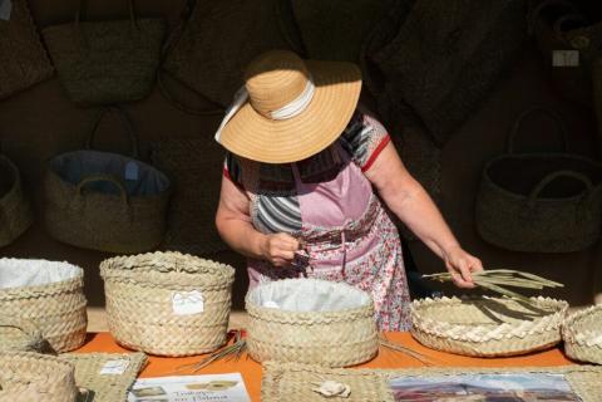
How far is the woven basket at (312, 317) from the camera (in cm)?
271.3
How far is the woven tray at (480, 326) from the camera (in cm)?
286.1
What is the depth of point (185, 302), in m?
2.80
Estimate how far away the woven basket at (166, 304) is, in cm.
283.0
